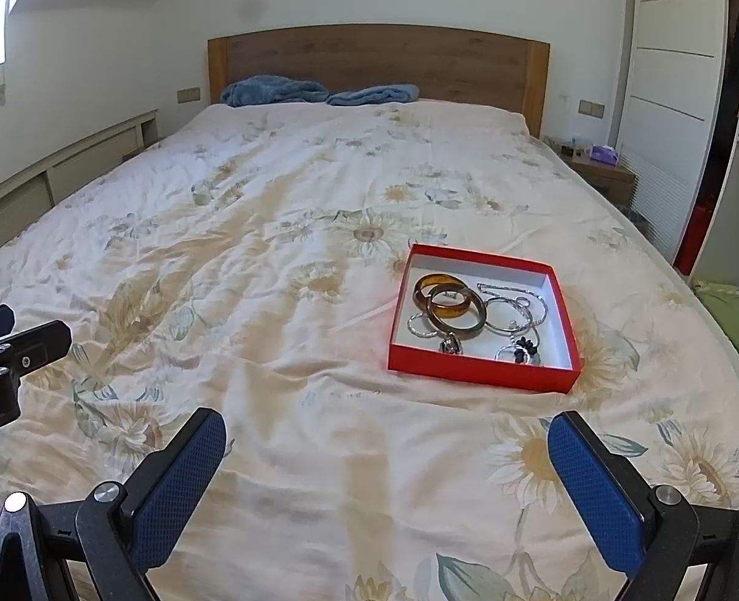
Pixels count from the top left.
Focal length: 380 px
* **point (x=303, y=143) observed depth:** 115 centimetres
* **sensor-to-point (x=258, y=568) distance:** 22 centimetres
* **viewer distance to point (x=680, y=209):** 121 centimetres
